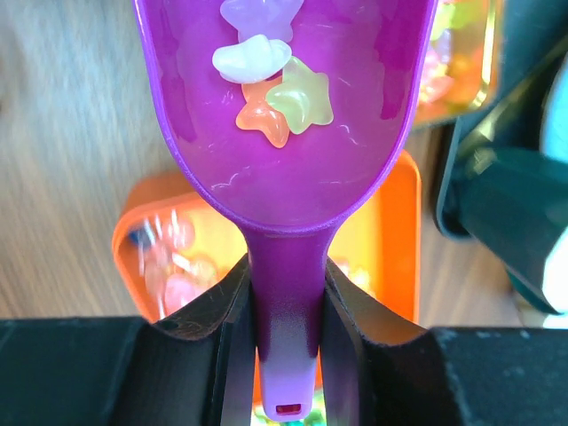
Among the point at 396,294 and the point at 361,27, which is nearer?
the point at 361,27

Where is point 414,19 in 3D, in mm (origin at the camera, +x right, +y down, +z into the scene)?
(27, -44, 77)

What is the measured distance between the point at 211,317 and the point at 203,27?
6.8cm

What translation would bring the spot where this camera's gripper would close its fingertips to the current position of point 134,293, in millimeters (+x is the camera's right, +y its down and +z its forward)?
(-91, 26, 56)

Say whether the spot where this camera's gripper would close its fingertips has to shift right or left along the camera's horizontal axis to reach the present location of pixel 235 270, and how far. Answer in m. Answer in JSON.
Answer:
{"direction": "left", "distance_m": 0.018}

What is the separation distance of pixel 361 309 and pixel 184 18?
3.16 inches

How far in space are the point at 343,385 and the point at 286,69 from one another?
7.4cm

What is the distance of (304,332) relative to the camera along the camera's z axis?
10.9cm

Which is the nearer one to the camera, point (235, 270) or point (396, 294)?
point (235, 270)

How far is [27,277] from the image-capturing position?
9.40 inches

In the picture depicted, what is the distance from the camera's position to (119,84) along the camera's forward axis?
0.20 metres

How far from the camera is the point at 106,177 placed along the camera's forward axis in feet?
0.73

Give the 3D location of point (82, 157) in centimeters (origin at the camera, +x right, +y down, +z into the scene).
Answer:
(-12.9, -3.8, 21.3)

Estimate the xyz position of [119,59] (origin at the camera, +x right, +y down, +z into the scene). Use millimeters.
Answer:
(-97, -90, 195)

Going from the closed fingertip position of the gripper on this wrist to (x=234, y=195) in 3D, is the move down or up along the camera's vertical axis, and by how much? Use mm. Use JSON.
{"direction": "up", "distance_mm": 24}

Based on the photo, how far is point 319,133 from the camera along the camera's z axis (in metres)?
0.09

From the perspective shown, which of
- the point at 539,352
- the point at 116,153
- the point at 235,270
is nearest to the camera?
the point at 539,352

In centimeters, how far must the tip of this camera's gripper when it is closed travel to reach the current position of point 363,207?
14.3

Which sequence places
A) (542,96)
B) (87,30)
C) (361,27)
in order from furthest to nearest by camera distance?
(542,96) → (87,30) → (361,27)

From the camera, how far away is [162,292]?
24.9 centimetres

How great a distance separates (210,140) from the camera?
89 mm

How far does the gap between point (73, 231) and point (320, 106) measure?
21.2 cm

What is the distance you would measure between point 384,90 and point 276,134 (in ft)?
0.10

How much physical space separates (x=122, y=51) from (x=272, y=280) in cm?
17.0

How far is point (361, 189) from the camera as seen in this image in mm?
90

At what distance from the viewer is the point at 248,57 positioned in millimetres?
85
